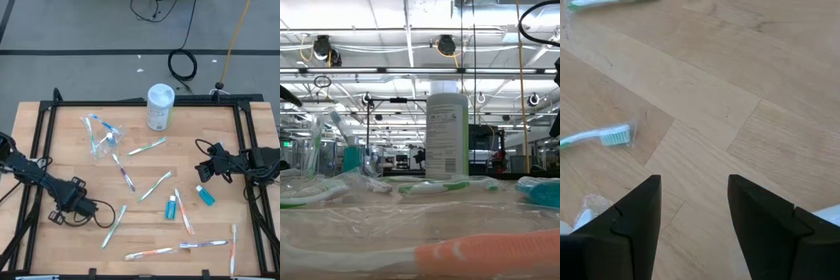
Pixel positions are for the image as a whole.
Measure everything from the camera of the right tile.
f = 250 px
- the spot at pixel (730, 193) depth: 106 millimetres.
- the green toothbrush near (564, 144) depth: 226 millimetres.
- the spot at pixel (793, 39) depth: 193 millimetres.
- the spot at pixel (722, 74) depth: 204 millimetres.
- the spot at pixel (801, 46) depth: 190 millimetres.
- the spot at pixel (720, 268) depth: 167 millimetres.
